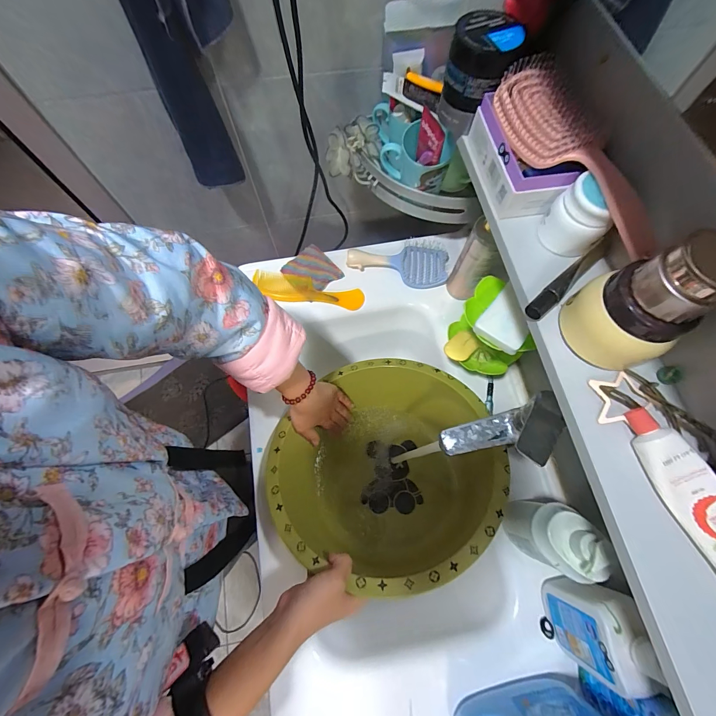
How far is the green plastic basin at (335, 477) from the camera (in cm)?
52.3
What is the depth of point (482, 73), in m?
0.34
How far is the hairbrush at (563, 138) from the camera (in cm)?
30.7
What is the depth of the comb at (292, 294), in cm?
61.6
